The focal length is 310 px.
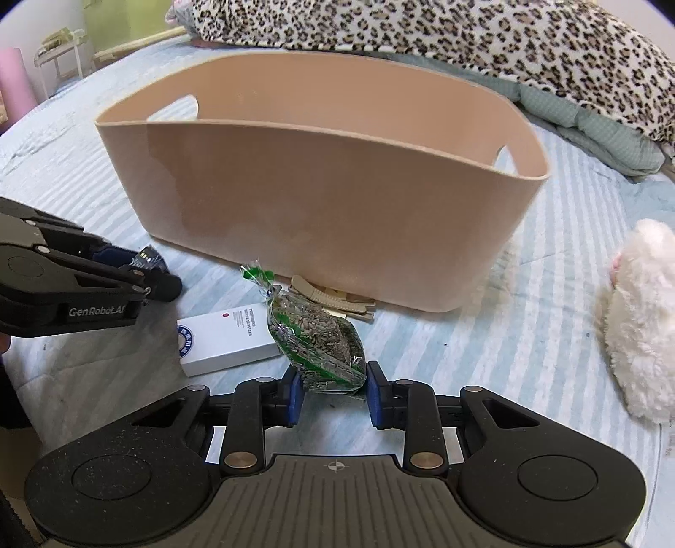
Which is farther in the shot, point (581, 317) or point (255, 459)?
point (581, 317)

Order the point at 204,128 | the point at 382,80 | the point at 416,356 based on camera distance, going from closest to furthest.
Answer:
the point at 204,128 → the point at 416,356 → the point at 382,80

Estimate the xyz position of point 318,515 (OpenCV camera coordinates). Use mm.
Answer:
(-3, 37, 44)

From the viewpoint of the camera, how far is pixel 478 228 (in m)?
0.132

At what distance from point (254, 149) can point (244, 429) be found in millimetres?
113

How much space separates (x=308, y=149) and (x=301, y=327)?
0.073 meters

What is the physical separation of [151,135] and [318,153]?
3.70 inches

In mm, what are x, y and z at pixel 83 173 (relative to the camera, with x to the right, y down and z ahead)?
(-326, -159, 286)

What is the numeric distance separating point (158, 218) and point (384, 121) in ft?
0.743

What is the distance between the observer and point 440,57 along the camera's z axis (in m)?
0.476

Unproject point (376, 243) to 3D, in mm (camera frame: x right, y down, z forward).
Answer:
(21, -27, 158)

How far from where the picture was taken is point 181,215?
7.07 inches

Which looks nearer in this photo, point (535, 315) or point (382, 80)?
point (535, 315)

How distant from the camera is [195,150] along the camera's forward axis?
13.2 centimetres

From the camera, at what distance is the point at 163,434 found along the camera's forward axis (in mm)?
61

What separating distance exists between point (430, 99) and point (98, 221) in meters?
0.343

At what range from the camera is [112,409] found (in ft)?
0.504

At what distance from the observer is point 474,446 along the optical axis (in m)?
0.071

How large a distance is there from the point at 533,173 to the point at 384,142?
99mm

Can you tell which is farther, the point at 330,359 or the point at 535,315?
the point at 535,315

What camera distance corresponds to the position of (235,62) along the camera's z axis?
0.250 metres

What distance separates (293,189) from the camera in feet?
0.460

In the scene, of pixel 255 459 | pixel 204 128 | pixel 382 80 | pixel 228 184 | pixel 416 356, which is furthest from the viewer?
pixel 382 80
